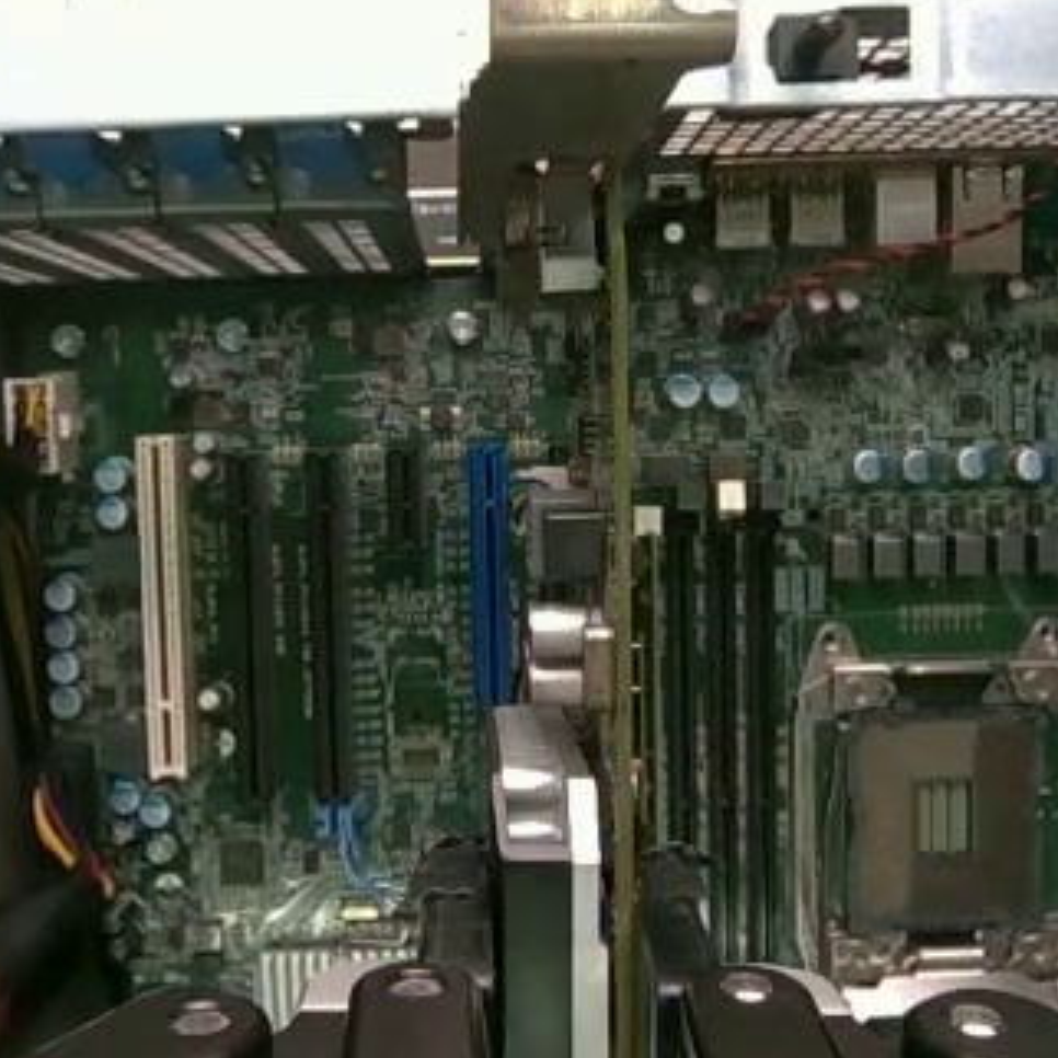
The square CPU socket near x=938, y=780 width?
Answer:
49 mm.
